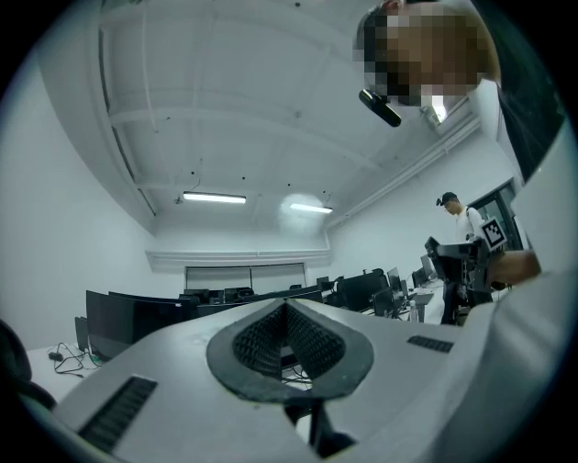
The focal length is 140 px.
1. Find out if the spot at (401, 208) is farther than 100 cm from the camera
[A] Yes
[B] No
[A]
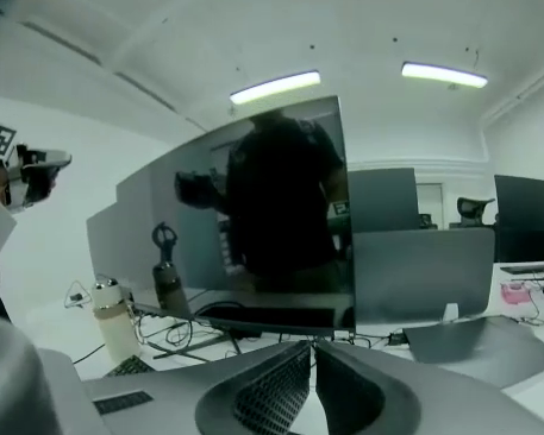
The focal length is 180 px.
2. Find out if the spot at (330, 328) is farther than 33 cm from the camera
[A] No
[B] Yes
[A]
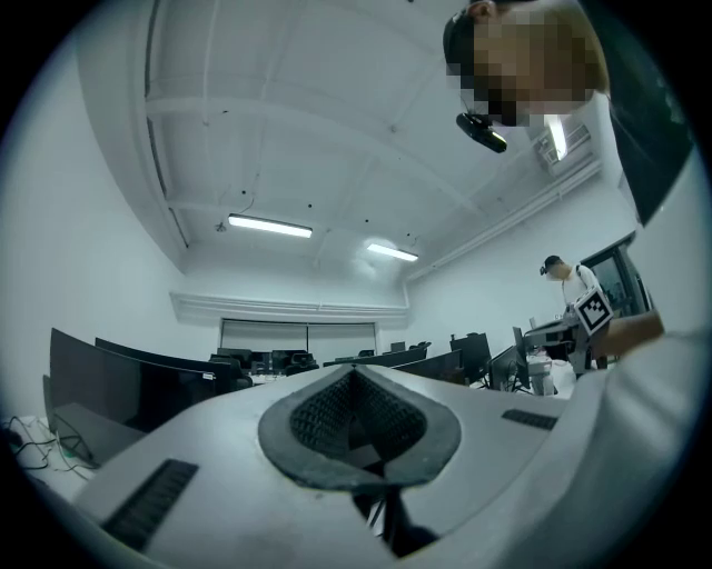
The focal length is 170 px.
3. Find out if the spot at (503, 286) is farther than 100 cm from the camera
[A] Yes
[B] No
[A]
